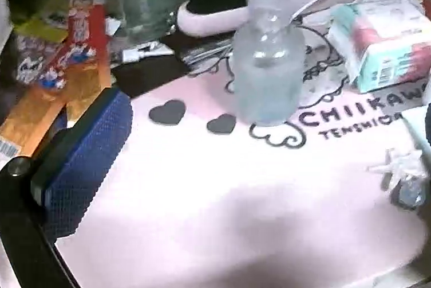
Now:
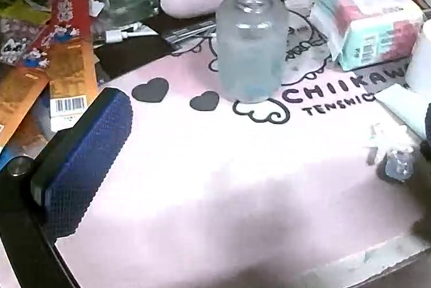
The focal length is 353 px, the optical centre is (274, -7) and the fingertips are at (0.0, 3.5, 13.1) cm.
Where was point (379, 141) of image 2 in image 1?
[393, 167]
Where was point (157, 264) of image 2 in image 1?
[170, 283]
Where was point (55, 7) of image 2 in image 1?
[71, 25]
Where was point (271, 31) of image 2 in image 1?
[288, 59]
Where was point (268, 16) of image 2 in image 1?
[284, 45]
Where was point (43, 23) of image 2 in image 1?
[59, 42]
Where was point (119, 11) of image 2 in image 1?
[136, 29]
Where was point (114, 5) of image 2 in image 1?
[130, 23]
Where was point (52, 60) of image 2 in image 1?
[69, 81]
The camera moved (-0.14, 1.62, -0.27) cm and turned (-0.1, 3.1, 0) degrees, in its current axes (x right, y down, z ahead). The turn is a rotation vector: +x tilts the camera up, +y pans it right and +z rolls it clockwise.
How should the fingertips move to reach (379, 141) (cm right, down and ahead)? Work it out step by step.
Match in image 1: (393, 167)
Lens distortion: too large to triangulate
Depth by eye ≈ 21.9 cm
Right of the camera ≈ 7.2 cm
Down from the camera ≈ 10.1 cm
Offset = (right, down, depth) − fingertips = (7.2, 10.1, 21.9) − (0.0, 3.5, 13.1) = (7.2, 6.6, 8.8) cm
Between the fingers? no
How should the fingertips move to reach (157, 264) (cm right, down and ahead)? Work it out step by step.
Match in image 1: (170, 283)
Lens distortion: too large to triangulate
Depth by eye ≈ 13.7 cm
Right of the camera ≈ -6.1 cm
Down from the camera ≈ 14.2 cm
Offset = (right, down, depth) − fingertips = (-6.1, 14.2, 13.7) − (0.0, 3.5, 13.1) = (-6.1, 10.7, 0.6) cm
Between the fingers? no
